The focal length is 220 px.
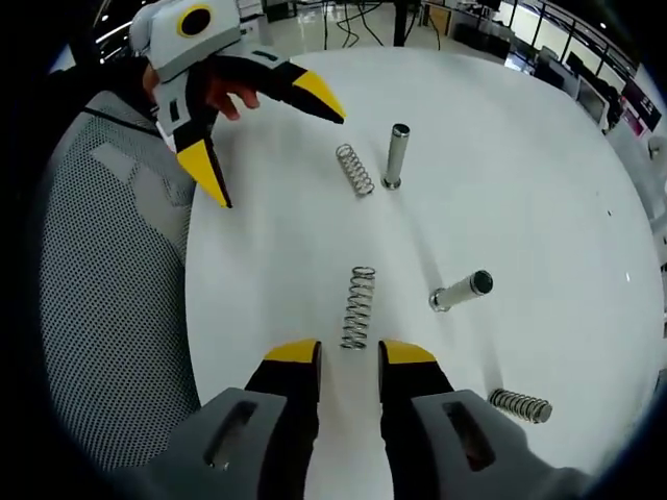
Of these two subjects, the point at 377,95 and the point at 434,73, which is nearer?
the point at 377,95

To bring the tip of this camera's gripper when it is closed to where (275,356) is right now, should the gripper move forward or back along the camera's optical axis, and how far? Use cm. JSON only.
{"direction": "back", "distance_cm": 3.8}

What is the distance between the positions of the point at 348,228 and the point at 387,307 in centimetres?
6.4

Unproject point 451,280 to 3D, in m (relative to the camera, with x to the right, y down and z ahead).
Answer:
(0.078, 0.024, 0.143)

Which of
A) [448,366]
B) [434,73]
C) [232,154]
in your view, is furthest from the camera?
[434,73]

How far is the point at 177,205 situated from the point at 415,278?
246 mm

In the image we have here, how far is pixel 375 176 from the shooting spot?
0.594ft

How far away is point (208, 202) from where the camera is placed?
0.184m

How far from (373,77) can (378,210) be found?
9.81 inches

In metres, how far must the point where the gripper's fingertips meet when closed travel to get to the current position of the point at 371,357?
0.017

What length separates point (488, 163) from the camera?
18.6 centimetres

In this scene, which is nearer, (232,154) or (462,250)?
(462,250)

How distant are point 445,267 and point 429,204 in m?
0.053

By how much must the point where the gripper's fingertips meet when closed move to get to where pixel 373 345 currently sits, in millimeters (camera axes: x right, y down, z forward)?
(16, 1, 5)

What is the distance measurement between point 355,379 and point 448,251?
111 millimetres

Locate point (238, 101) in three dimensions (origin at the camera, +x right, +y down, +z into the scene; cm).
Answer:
(-16.1, -22.5, 26.0)

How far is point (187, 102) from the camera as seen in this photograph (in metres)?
0.102

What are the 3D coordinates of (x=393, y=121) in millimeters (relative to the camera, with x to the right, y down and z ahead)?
(57, -139, 212)

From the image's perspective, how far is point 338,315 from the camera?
139mm

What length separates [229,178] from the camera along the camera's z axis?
193mm

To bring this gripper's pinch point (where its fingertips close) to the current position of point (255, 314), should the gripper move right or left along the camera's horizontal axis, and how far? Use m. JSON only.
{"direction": "left", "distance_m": 0.064}

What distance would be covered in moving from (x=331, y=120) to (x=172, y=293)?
0.674 feet

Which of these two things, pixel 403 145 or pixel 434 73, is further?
pixel 434 73

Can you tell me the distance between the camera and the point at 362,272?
15.0cm

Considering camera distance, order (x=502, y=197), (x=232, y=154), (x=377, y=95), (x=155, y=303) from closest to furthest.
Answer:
(x=155, y=303)
(x=502, y=197)
(x=232, y=154)
(x=377, y=95)

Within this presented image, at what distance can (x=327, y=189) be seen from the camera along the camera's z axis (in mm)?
178

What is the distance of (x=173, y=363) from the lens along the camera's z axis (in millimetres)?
132
